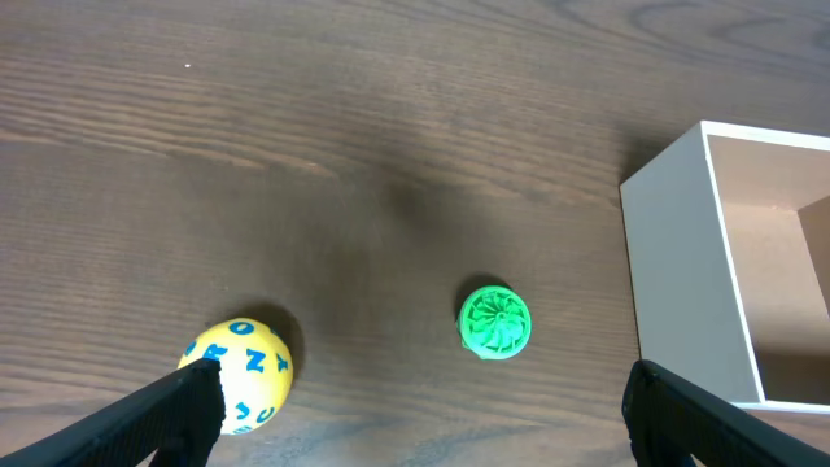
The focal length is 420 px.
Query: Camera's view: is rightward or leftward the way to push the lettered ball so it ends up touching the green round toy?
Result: rightward
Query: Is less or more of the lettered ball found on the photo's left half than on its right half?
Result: more
